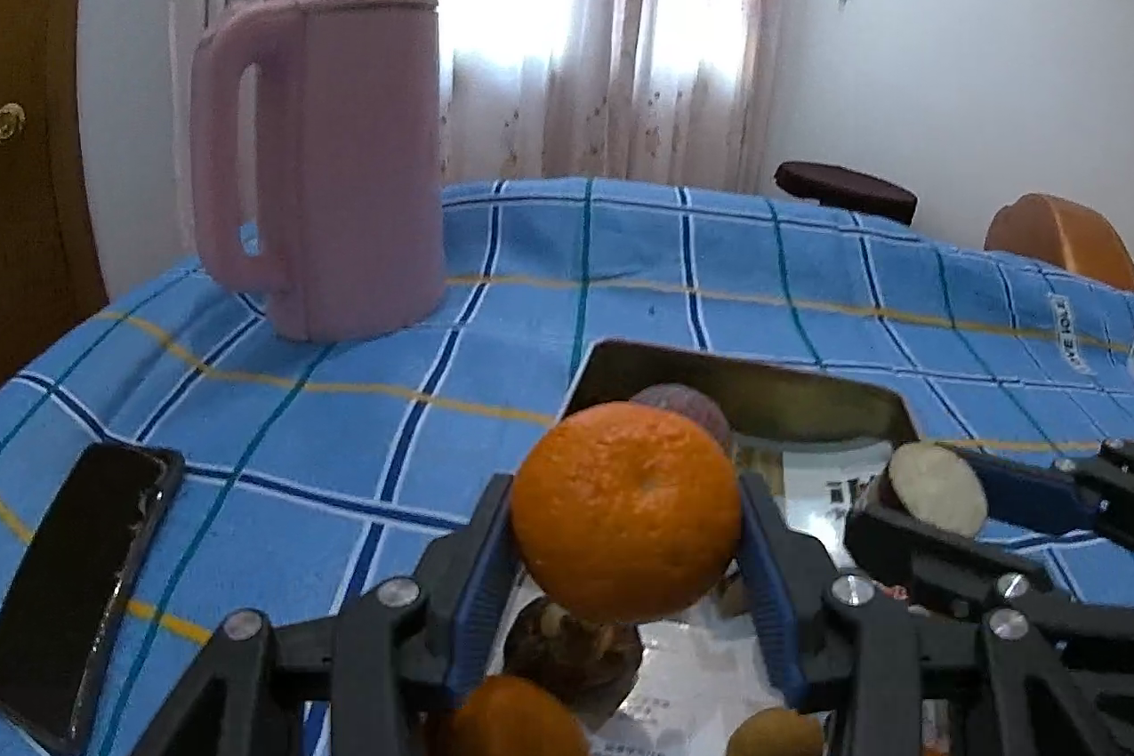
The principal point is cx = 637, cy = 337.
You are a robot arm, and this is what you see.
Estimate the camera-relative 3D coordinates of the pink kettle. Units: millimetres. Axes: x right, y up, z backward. (-168, 53, -295)
